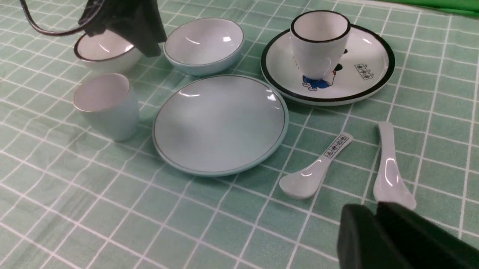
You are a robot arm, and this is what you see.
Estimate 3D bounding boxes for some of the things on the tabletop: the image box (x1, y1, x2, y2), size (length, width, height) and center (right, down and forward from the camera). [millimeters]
white spoon: [279, 133, 353, 199]; [119, 32, 25]; [98, 37, 393] mm

